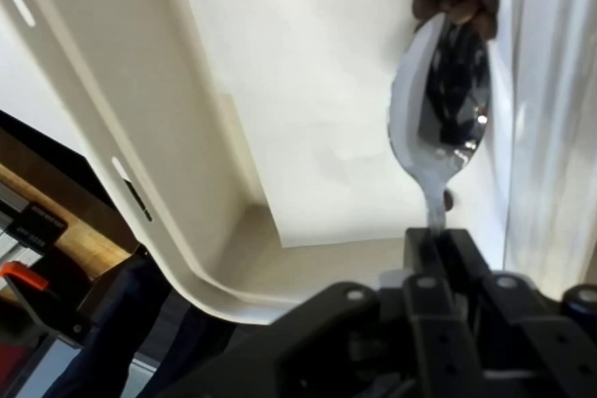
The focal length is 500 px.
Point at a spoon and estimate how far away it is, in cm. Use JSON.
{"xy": [441, 85], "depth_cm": 15.7}
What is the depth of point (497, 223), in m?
0.216
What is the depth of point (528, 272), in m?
0.206
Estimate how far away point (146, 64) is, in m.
0.176
